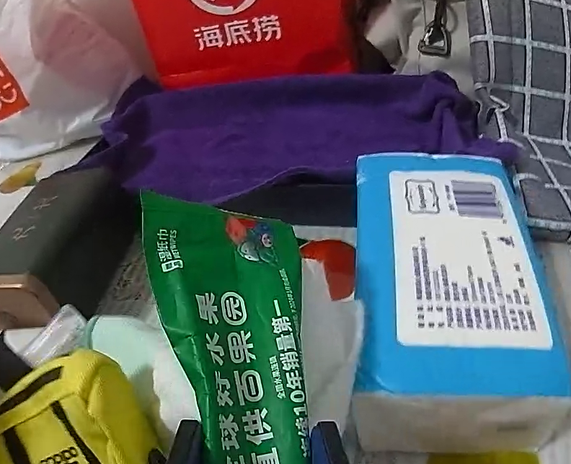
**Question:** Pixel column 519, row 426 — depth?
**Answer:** 14.7 cm

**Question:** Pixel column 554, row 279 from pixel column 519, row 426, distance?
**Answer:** 12.8 cm

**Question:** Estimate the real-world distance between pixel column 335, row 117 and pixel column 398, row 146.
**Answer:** 8.5 cm

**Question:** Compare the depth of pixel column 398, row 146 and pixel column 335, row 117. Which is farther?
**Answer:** pixel column 335, row 117

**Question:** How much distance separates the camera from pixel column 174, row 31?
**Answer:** 45.7 cm

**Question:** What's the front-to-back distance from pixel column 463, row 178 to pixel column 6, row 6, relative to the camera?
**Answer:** 13.9 cm

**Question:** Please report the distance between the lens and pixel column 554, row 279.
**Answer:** 24.0 cm

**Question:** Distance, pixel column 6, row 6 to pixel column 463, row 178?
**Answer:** 47.0 cm

